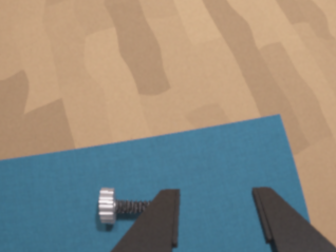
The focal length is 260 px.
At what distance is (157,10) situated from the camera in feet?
1.204

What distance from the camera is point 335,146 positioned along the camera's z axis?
0.331 metres

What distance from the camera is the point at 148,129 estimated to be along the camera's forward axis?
312mm

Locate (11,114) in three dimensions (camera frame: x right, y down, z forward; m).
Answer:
(-0.205, -0.012, 0.297)

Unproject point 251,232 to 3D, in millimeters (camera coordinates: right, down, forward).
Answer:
(97, 131, 284)

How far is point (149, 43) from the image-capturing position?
13.69 inches

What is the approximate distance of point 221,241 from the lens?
0.913 feet

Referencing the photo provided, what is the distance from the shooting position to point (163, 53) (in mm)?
345

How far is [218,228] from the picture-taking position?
0.283 m

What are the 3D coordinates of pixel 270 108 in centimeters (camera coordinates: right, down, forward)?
(14.1, -2.4, 33.8)

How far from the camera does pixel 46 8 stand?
1.150 ft

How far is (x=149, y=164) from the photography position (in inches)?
11.74
